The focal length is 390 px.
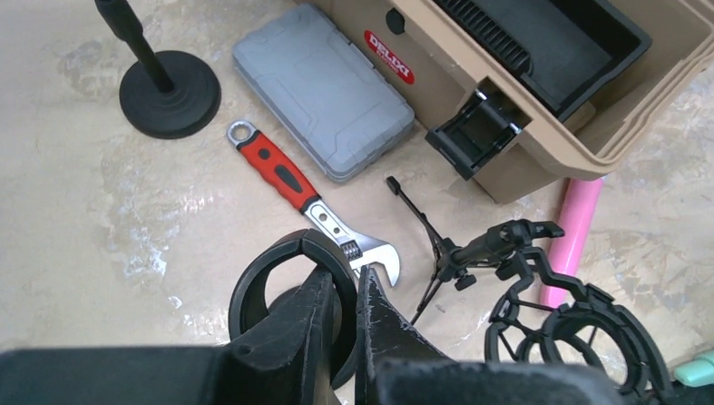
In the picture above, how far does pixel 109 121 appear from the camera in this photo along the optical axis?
1.477ft

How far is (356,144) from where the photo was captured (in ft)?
1.357

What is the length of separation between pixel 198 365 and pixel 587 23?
0.524m

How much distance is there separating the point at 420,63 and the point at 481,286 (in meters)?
0.248

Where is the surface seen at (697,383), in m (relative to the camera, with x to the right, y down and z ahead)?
(0.364, 0.194, 0.398)

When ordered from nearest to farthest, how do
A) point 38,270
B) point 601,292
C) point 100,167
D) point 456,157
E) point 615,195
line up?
1. point 601,292
2. point 456,157
3. point 38,270
4. point 100,167
5. point 615,195

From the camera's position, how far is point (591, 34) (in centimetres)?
43.1

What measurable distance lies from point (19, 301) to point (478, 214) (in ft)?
1.603

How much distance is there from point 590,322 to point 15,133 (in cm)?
57.2

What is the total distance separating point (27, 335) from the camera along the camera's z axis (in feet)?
1.255

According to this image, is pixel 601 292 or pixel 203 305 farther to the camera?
pixel 203 305

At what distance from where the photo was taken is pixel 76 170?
0.432 metres

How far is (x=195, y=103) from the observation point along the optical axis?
44.7 centimetres

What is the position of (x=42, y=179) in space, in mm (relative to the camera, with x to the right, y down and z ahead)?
(-339, -25, 426)

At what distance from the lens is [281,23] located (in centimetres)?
45.0

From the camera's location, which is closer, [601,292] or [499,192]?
[601,292]

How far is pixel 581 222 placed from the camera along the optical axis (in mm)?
426

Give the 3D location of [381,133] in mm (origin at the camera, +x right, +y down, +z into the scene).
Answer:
(27, -74, 420)

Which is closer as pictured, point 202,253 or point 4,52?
point 202,253

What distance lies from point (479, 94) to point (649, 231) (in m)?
0.328

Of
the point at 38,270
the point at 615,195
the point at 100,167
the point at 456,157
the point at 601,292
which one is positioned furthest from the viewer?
the point at 615,195

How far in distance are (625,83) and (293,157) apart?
1.288ft

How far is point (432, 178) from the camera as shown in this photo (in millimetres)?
462
